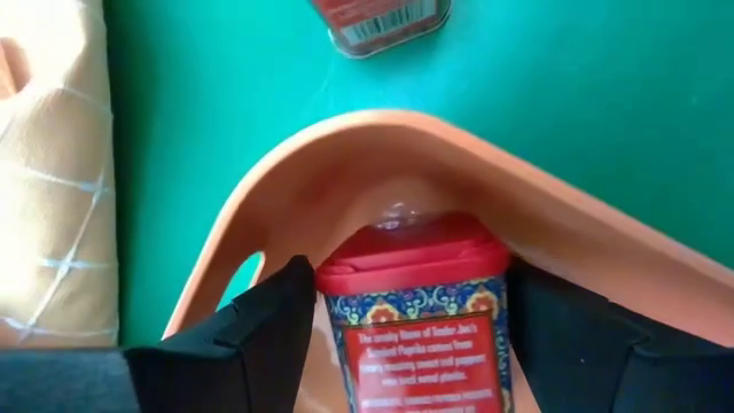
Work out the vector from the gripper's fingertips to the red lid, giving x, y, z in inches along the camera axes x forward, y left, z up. -1.1, 0.0, 0.3
